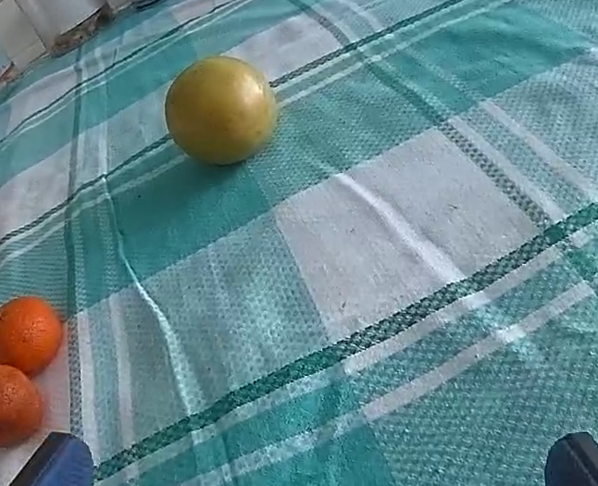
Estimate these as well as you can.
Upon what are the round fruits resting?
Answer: The round fruits are resting on a checked cloth.
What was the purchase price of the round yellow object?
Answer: The photo cannot show this.
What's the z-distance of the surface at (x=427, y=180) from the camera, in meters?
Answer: Roughly 0.208 m
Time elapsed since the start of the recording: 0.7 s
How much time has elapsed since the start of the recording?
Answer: 0.7 s
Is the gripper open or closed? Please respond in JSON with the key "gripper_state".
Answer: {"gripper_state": "open"}
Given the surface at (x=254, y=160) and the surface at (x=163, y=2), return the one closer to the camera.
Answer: The surface at (x=254, y=160)
